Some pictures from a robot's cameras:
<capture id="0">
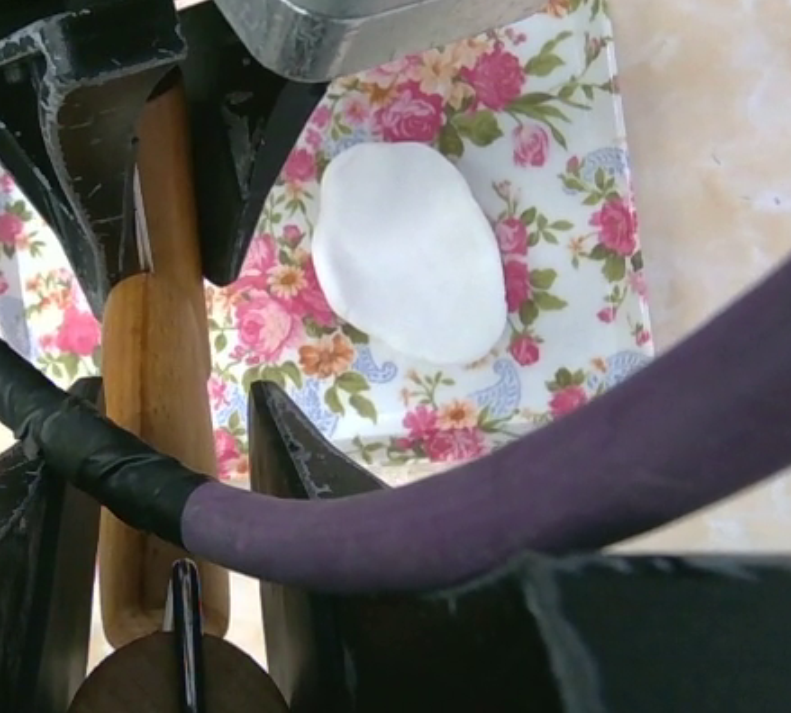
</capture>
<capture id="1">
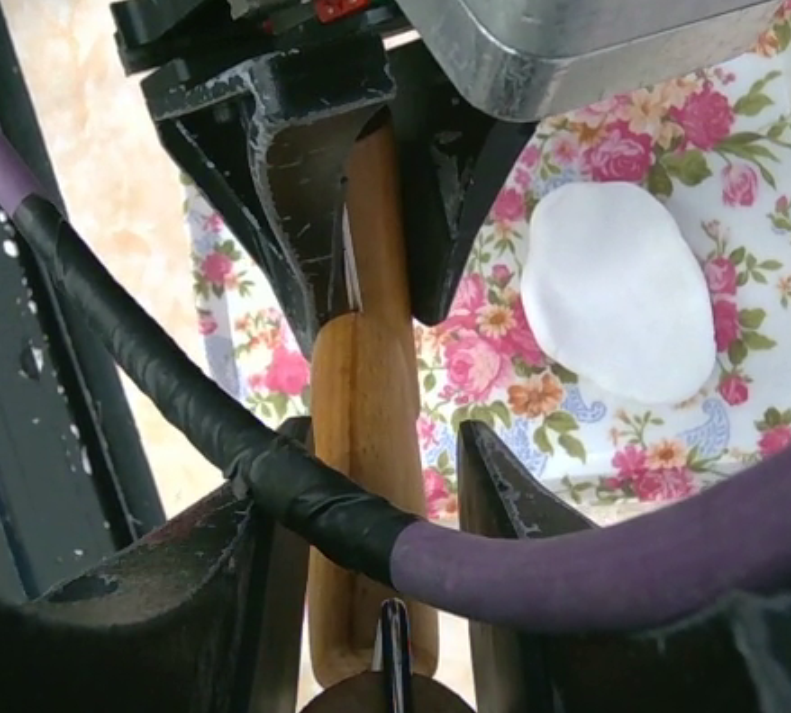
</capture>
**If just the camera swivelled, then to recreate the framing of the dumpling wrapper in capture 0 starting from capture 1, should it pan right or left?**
right

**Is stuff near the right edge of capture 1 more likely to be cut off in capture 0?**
no

